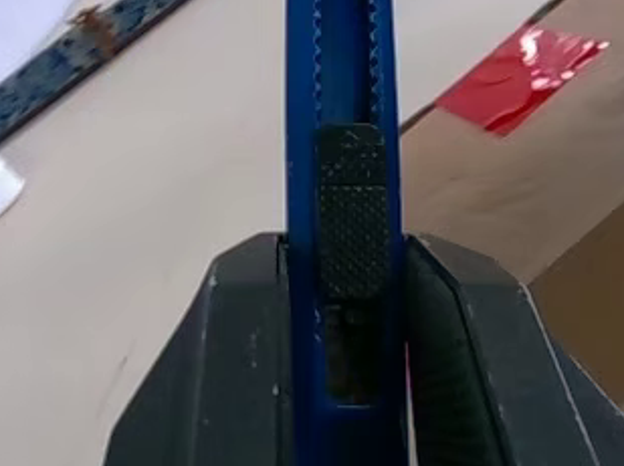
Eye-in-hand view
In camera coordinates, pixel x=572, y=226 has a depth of 17 cm.
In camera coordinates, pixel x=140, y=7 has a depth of 71 cm.
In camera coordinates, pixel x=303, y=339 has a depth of 9 cm.
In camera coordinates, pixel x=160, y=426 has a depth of 7 cm.
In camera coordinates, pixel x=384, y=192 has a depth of 9 cm.
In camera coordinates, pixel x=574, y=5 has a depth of 24 cm.
